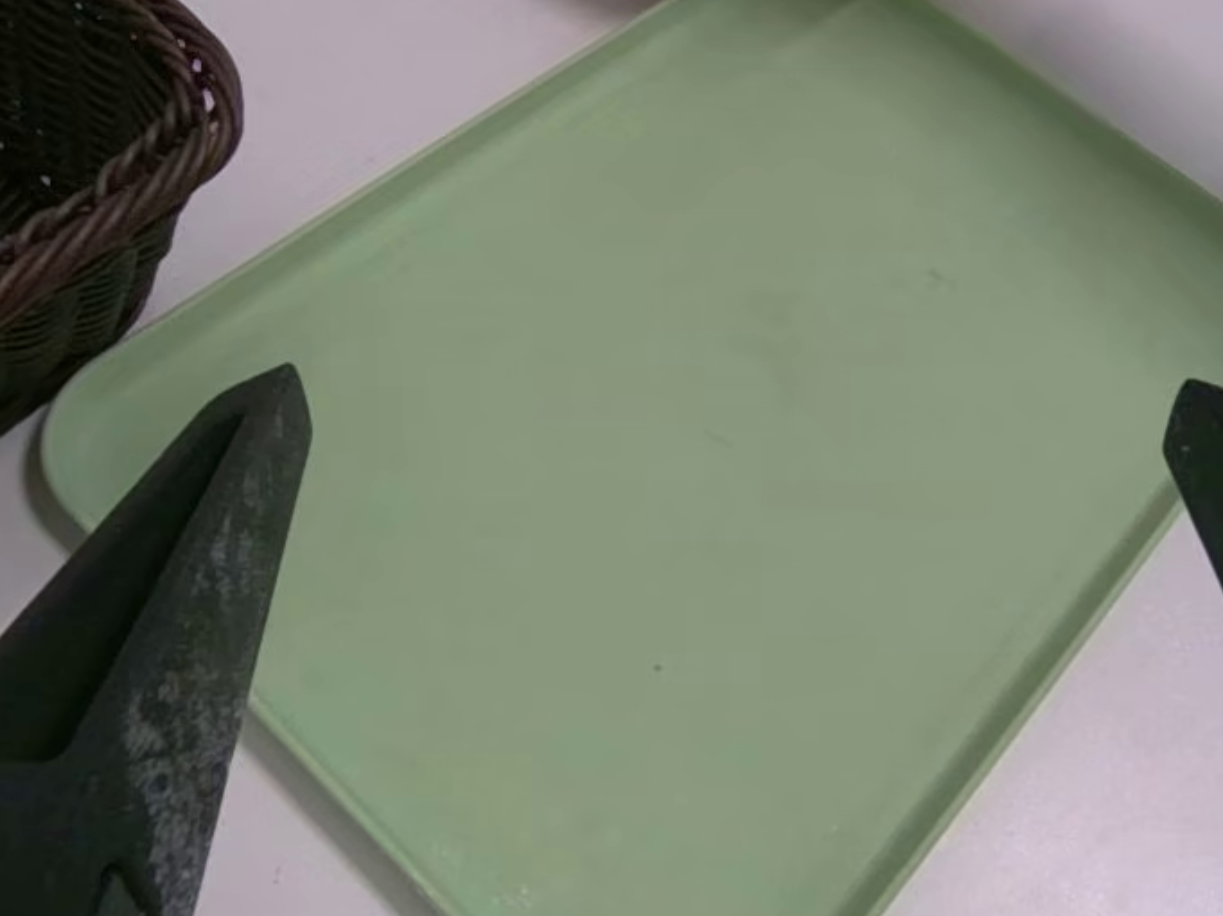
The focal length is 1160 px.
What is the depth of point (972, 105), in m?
0.472
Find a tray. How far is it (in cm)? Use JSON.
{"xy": [746, 336], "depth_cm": 39.6}
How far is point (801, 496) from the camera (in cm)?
36.7
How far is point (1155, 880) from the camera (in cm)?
32.4
